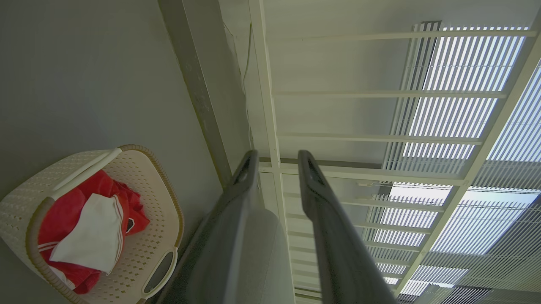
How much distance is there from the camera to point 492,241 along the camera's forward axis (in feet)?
3.87

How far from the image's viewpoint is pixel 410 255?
125.9 centimetres

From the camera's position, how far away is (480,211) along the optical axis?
3.542 ft

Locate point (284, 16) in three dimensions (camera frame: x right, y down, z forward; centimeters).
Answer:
(6.3, -51.9, 82.3)

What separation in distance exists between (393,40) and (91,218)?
42.70 inches

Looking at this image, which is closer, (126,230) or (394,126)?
(126,230)

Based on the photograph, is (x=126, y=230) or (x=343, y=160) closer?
(x=126, y=230)

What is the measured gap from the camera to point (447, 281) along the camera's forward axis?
58.49 inches

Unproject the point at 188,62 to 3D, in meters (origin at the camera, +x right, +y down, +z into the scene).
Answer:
(-0.253, -0.263, 0.649)

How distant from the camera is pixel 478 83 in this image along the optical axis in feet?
2.38

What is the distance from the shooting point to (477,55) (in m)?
0.69

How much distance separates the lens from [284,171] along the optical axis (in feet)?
3.35

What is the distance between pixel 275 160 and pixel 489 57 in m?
0.90

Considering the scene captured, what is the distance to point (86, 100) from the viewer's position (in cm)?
39.9

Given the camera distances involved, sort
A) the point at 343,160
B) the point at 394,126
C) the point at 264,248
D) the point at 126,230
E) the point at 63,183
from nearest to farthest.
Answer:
the point at 63,183 → the point at 126,230 → the point at 264,248 → the point at 394,126 → the point at 343,160

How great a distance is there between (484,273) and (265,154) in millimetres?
1792

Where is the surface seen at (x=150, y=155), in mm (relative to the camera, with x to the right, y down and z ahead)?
(-225, 19, 390)

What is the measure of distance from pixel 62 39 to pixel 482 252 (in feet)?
7.10

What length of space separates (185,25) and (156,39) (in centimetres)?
9.2

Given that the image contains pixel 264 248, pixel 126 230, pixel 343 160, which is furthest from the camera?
pixel 343 160

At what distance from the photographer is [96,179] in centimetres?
37.1

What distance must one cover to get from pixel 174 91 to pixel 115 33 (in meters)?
0.22

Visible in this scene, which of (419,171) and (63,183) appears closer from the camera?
(63,183)
